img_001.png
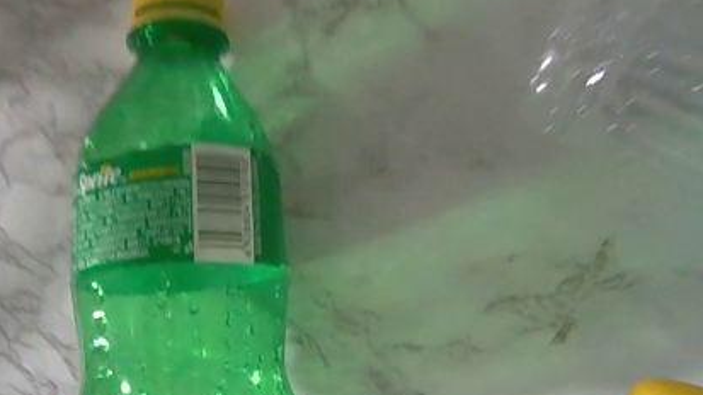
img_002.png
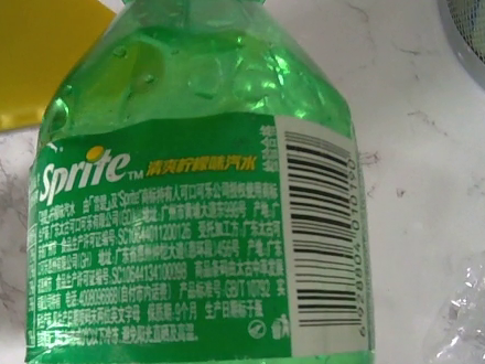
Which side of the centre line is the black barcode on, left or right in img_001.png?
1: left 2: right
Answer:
1
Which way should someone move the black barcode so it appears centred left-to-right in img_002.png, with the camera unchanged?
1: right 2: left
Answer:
2
